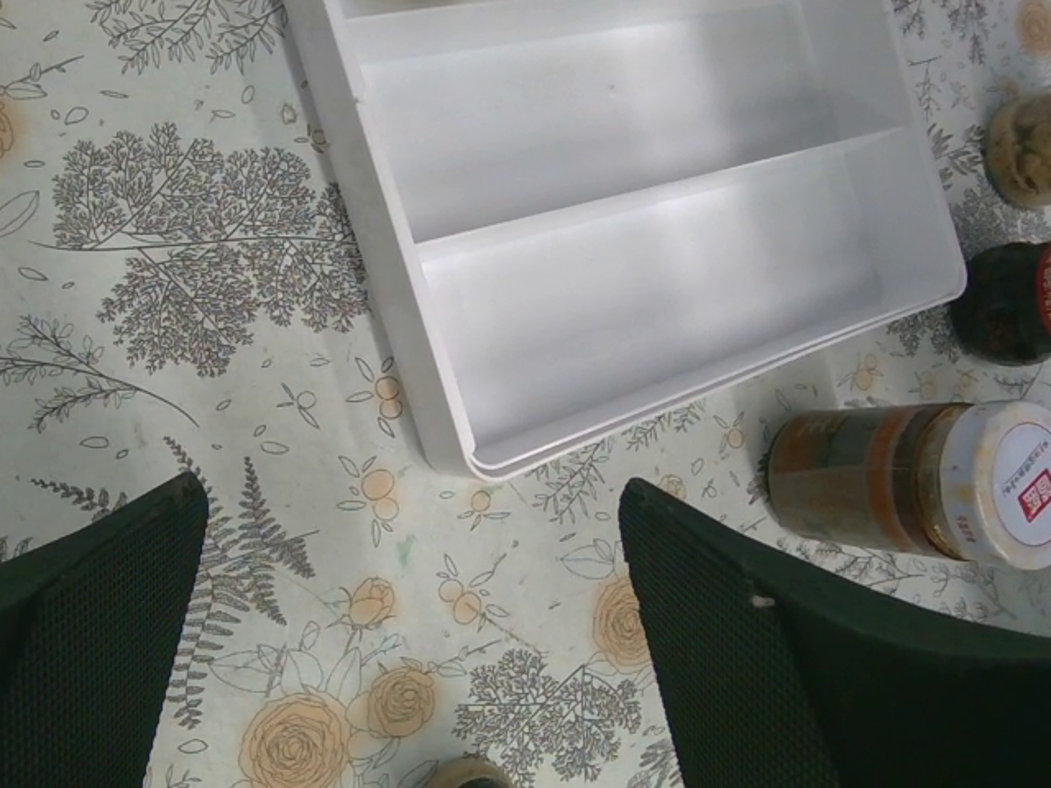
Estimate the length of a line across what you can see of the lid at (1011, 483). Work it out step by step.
Physical span: about 5.7 cm
Opposite edges: (1011, 403), (1011, 565)
Span in pixels = 565 - 403 = 162 px
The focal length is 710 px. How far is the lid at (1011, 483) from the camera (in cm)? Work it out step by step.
Depth = focal length * physical span / span in pixels = 710 * 5.7 / 162 = 25.0 cm
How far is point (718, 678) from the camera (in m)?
0.102
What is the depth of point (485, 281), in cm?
28.5
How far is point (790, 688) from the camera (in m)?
0.082
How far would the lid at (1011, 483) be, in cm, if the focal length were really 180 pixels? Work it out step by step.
Depth = focal length * physical span / span in pixels = 180 * 5.7 / 162 = 6.3 cm
